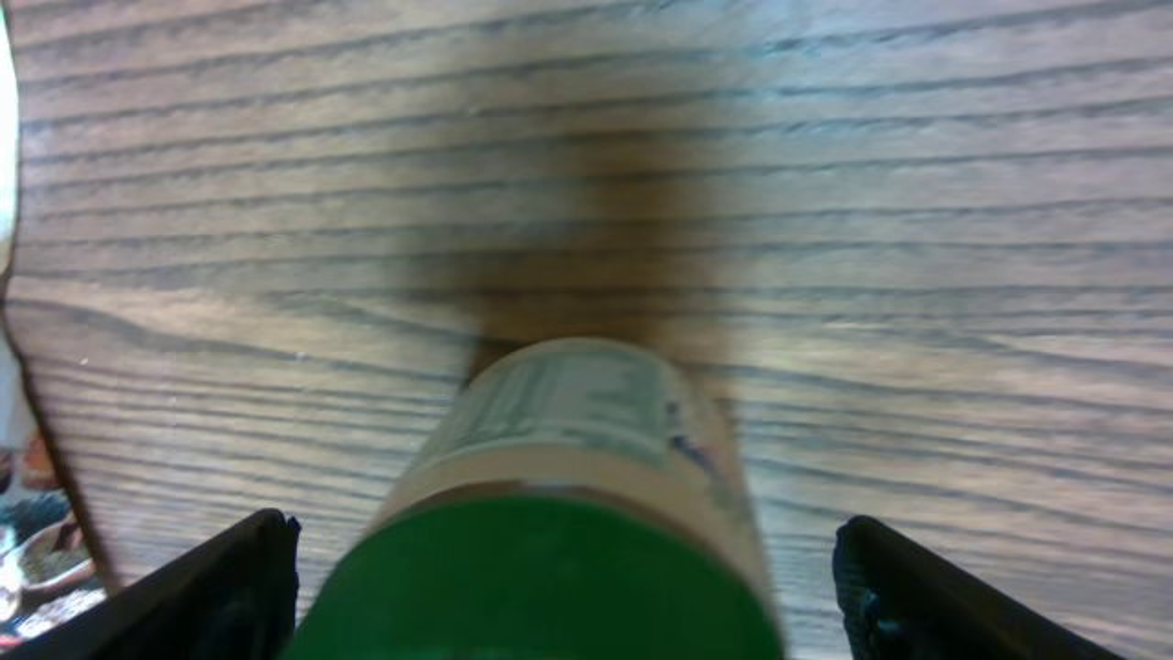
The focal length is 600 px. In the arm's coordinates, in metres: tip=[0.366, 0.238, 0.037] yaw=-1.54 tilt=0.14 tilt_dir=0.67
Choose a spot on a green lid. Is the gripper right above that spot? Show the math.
Green lid: pixel (503, 578)
Where the gripper would land: (597, 421)
Gap right in the picture ≈ -0.005 m
Gap up in the picture ≈ 0.020 m, after correcting for the viewing angle (in raw pixels, the point is below the landing spot)
Picture right, in the arm's axes = (cos(yaw), sin(yaw)) = (cos(-1.54), sin(-1.54)) = (0.031, -1.000)
Picture up, in the arm's axes = (-sin(yaw), cos(yaw)) = (1.000, 0.031)
Move = gap right · picture right + gap up · picture up = -0.005 · (0.031, -1.000) + 0.020 · (1.000, 0.031) = (0.020, 0.006) m
New position = tip + move = (0.366, 0.238) + (0.020, 0.006) = (0.386, 0.244) m
Distance to move = √(0.020² + 0.006²) = 0.021 m
Lined up (within 0.02 m)? 0.021 ≥ 0.02, so no
